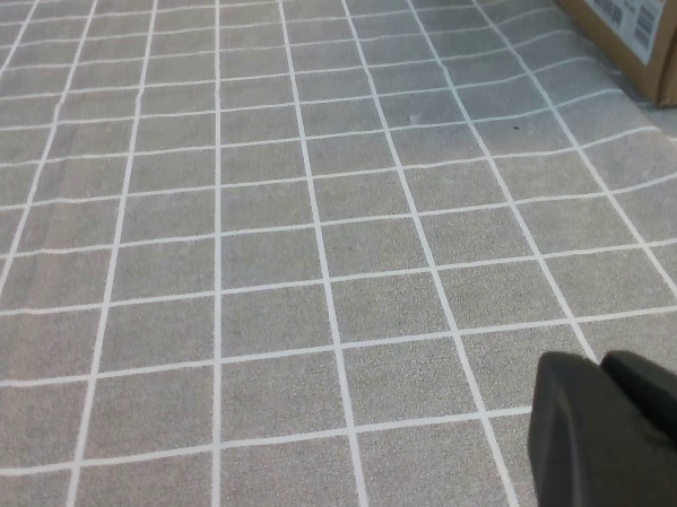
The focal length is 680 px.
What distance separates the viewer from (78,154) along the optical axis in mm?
380

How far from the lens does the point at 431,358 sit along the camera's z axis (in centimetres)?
26.6

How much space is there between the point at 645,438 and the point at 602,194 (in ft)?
0.90

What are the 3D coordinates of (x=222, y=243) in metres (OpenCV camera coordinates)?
(-0.055, -0.005, 0.320)

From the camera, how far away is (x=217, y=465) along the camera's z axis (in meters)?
0.23

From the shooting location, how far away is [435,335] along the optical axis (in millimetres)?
274

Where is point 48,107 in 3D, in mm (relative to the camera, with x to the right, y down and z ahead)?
(-176, -88, 417)

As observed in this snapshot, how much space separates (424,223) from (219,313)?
0.11 m

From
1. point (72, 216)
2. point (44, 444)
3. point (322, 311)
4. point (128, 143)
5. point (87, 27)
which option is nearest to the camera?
point (44, 444)

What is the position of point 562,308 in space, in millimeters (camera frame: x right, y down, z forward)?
(91, 23, 283)

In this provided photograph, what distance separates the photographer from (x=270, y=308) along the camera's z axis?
0.945 feet

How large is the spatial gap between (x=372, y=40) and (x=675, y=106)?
19.5 cm

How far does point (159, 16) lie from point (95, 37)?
0.05m

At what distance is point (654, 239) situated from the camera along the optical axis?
0.31 metres

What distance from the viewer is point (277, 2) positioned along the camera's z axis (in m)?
0.53

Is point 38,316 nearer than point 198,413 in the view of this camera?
No

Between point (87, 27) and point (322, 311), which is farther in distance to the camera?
point (87, 27)

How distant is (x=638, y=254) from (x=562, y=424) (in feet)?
0.79

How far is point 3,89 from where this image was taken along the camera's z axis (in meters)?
0.44

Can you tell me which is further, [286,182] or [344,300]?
[286,182]

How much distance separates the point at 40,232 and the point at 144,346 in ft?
0.32

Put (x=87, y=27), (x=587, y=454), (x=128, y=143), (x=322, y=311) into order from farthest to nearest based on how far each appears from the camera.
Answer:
(x=87, y=27), (x=128, y=143), (x=322, y=311), (x=587, y=454)

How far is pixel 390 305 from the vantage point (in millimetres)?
288
